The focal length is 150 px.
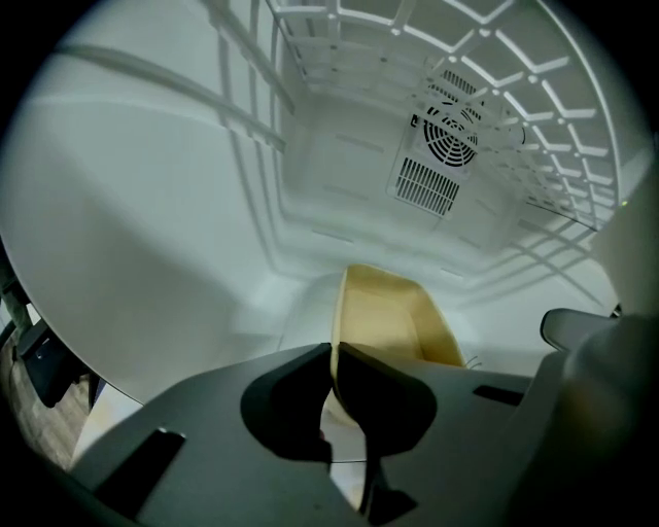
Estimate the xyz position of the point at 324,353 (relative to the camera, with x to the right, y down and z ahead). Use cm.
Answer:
(-0.4, 5.7, 9.2)

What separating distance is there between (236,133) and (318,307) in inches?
8.09

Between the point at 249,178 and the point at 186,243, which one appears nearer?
the point at 186,243

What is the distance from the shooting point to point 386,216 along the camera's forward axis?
200 millimetres

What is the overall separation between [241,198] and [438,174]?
0.749 ft

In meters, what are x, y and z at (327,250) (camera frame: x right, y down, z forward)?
(-0.005, -0.021, 0.229)

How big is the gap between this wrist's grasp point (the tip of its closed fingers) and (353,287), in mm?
91

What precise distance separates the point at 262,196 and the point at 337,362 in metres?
0.154

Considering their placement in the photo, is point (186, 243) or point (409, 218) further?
point (409, 218)

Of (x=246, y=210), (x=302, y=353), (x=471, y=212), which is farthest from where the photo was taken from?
(x=471, y=212)

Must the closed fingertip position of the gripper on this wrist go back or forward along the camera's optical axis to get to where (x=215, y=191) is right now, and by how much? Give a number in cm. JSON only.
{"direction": "back", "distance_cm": 3.8}

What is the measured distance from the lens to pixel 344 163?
0.166 metres

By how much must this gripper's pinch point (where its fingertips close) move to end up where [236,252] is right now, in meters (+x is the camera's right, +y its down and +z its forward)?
(-0.087, -0.064, 0.008)

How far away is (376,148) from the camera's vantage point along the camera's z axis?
0.156 m

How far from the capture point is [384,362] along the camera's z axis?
0.072 meters

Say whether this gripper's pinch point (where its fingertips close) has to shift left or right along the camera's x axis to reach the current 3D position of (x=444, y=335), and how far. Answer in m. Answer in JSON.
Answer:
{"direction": "right", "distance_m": 0.113}

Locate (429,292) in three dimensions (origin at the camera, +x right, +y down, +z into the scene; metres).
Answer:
(0.187, 0.053, 0.264)

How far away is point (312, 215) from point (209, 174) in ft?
0.476

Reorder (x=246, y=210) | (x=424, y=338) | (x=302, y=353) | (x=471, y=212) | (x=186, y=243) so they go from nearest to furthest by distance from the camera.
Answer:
1. (x=186, y=243)
2. (x=302, y=353)
3. (x=246, y=210)
4. (x=424, y=338)
5. (x=471, y=212)

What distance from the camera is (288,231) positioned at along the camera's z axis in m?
0.211

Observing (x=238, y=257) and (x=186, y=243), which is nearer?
(x=186, y=243)

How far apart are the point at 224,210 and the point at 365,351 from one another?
0.127 metres

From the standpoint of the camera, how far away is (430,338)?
14.6 centimetres

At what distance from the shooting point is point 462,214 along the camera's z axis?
187mm

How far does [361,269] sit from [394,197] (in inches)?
4.12

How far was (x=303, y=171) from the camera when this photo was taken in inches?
6.72

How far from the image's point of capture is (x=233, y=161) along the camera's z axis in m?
0.076
